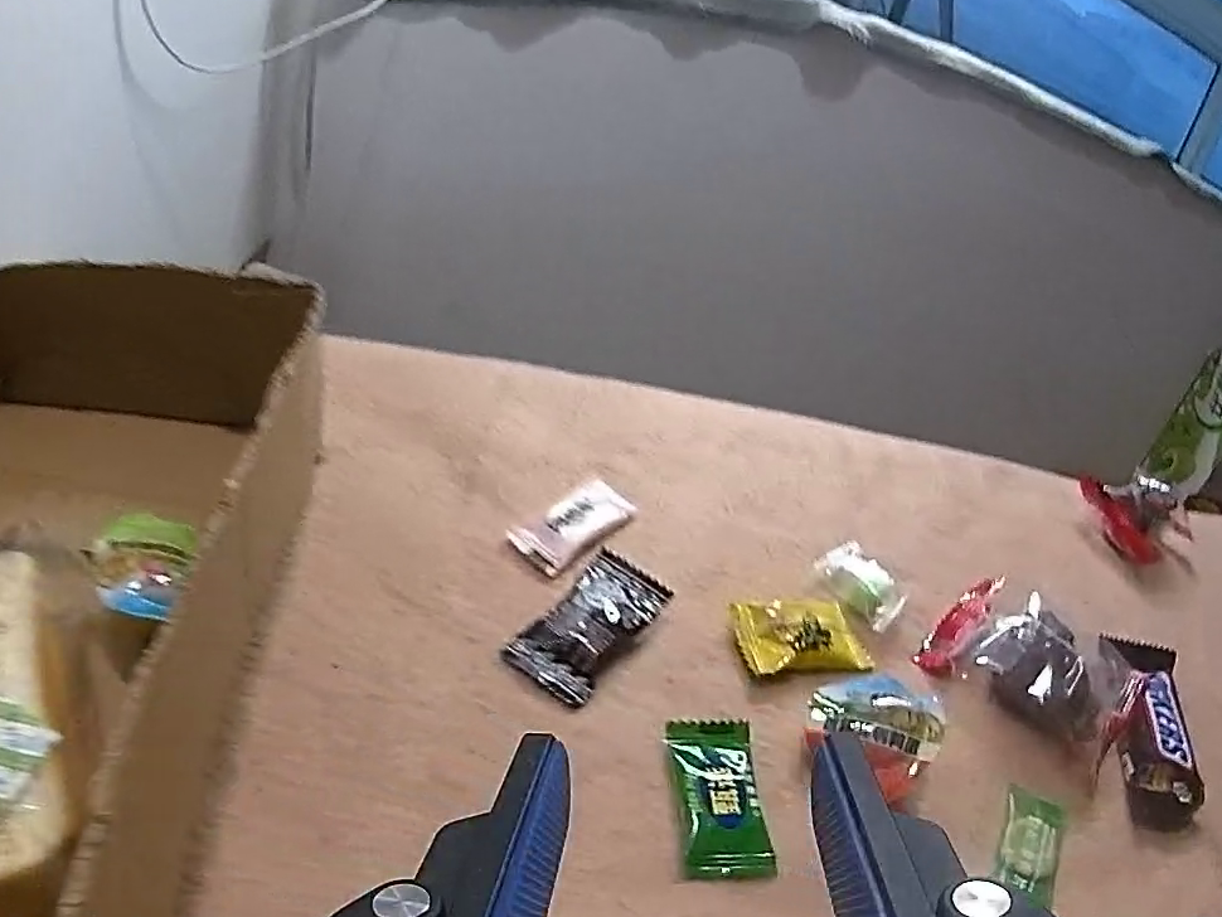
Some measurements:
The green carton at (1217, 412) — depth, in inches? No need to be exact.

It's roughly 32 inches from the lens.

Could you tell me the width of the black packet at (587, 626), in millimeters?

26 millimeters, roughly.

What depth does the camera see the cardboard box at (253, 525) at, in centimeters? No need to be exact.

Its depth is about 18 centimeters.

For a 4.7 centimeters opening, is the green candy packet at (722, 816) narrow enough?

yes

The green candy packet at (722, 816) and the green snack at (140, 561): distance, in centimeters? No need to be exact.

The distance is about 17 centimeters.

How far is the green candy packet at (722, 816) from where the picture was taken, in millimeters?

Close to 197 millimeters.

